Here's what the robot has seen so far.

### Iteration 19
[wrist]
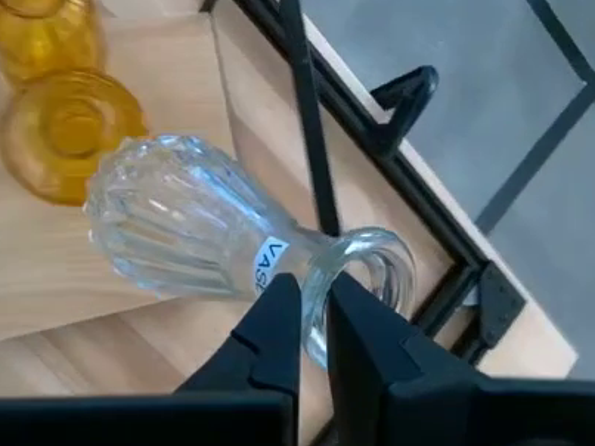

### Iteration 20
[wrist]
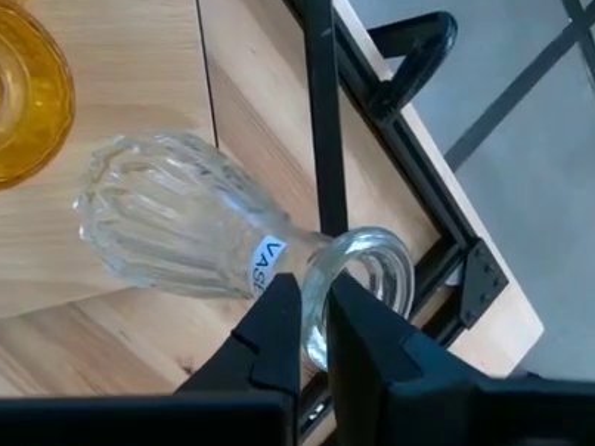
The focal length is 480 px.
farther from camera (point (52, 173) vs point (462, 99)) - point (462, 99)
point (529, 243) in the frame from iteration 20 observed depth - 1.8 m
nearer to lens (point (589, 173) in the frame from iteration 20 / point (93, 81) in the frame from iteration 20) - point (93, 81) in the frame from iteration 20
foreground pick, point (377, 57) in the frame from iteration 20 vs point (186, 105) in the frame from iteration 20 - point (186, 105) in the frame from iteration 20
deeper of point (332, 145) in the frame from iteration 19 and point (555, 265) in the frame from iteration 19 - point (555, 265) in the frame from iteration 19
